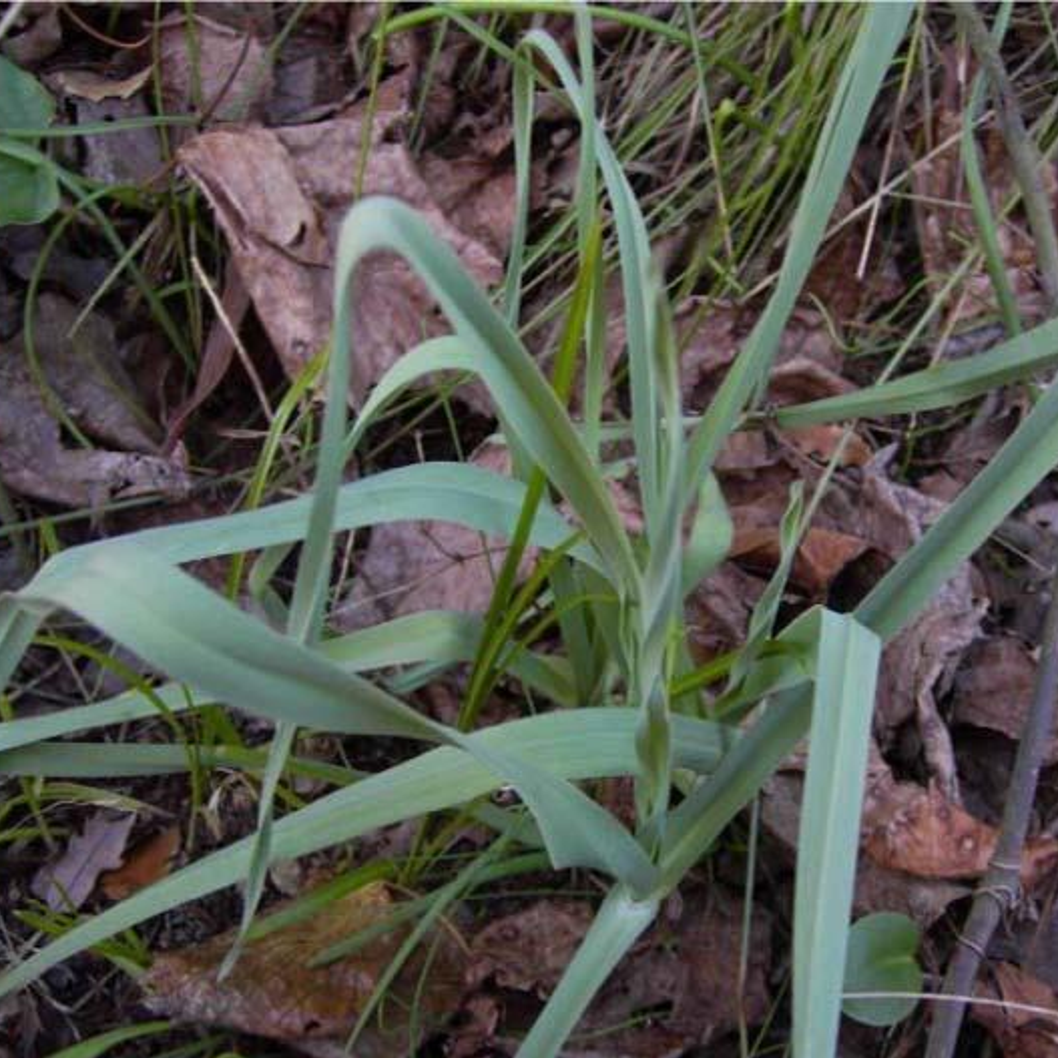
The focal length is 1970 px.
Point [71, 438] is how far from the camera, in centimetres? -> 60.9 cm
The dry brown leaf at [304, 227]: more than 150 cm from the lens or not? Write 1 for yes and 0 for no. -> 0
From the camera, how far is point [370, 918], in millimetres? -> 527 mm
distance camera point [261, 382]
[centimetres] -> 61.4 cm
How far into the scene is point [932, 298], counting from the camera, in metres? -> 0.619 m
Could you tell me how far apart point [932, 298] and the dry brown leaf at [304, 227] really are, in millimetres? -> 198 mm
